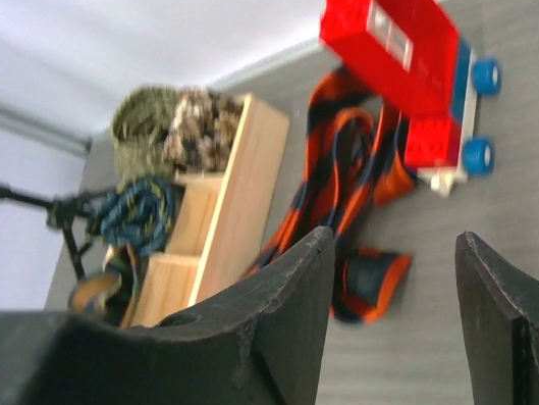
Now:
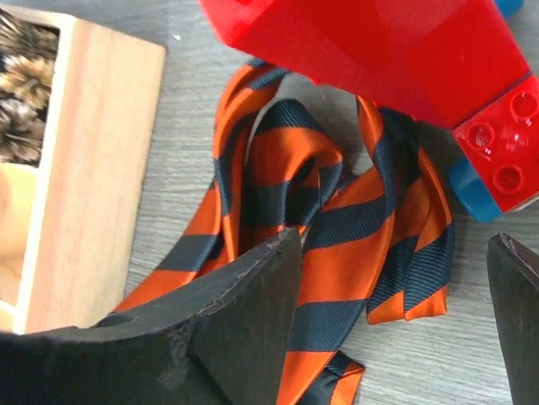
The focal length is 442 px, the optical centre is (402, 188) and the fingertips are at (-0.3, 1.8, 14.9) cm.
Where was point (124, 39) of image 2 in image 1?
[272, 109]
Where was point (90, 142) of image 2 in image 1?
[250, 164]
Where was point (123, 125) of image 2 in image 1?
[266, 159]
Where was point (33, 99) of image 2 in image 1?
[227, 136]
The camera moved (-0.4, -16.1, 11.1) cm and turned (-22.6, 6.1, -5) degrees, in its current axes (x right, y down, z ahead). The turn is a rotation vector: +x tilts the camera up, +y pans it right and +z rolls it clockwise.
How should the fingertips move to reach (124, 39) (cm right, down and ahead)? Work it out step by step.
In image 1: (272, 109)
Lens distortion: small
With the camera's turn undone = (272, 109) rotated by (22.6, -6.1, 5) degrees = (207, -122)
Shift in y = -122 - 39 = -161 px
Pixels from centre = -122 - 188 = -310 px
Depth = (focal length * move down - pixels from centre * move ahead) / shift = (442 * (-16.1) - (-310) * 11.1) / (-161) = (-7116.2 - (-3441)) / (-161) = -3675.2 / (-161) = 22.8 cm
Right of the camera ≈ -14.5 cm
Down from the camera ≈ -7.8 cm
Offset = (right, down, depth) - fingertips = (-14.5, -7.8, 22.8) - (-0.3, 1.8, 14.9) = (-14.2, -9.6, 7.9) cm
Would the fingertips close on that exact spot? no
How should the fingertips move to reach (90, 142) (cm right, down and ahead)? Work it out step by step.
In image 1: (250, 164)
Lens distortion: small
With the camera's turn undone = (250, 164) rotated by (22.6, -6.1, 5) degrees = (184, -49)
Shift in y = -49 - 142 = -191 px
Pixels from centre = -49 - 188 = -237 px
Depth = (focal length * move down - pixels from centre * move ahead) / shift = (442 * (-16.1) - (-237) * 11.1) / (-191) = (-7116.2 - (-2630.7)) / (-191) = -4485.5 / (-191) = 23.5 cm
Right of the camera ≈ -16.8 cm
Down from the camera ≈ -2.5 cm
Offset = (right, down, depth) - fingertips = (-16.8, -2.5, 23.5) - (-0.3, 1.8, 14.9) = (-16.5, -4.3, 8.6) cm
Would the fingertips close on that exact spot? no
